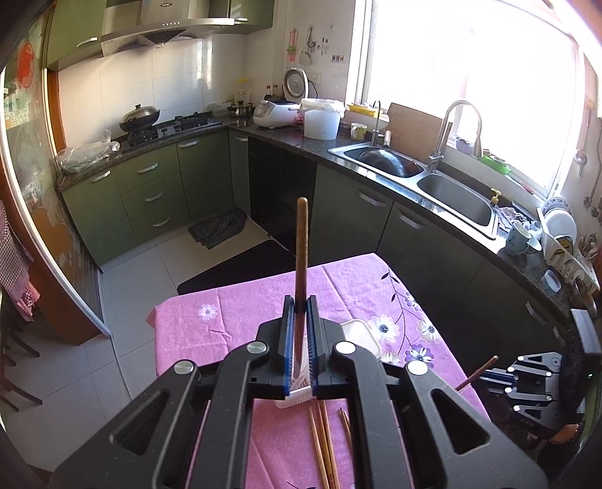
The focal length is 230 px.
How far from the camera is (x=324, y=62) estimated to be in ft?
4.050

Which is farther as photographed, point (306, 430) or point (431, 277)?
point (431, 277)

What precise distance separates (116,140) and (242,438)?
2.040 meters

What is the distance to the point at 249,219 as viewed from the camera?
1.931 meters

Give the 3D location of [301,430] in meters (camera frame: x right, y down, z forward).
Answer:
(0.005, 0.304, 0.294)

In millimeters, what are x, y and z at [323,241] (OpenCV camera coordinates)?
(130, -25, 1234)

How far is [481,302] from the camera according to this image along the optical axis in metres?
0.632

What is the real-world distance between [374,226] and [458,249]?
1.175ft

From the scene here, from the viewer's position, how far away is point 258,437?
0.915 ft

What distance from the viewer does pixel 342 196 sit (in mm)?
980

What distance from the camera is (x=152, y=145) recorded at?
114.9 cm

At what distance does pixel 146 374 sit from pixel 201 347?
0.922 m

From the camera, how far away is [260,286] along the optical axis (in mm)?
521

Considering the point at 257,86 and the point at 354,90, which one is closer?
the point at 354,90

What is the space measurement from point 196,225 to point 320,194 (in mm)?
1190

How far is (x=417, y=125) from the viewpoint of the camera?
1032 millimetres

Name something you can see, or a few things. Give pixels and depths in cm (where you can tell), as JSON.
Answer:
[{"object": "steel sink", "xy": [450, 191], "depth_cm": 93.9}, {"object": "dark brown chopstick", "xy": [302, 248]}, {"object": "holder", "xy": [297, 396]}, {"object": "dark countertop", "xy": [462, 227], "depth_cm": 62.8}]

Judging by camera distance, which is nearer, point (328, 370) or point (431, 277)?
point (328, 370)
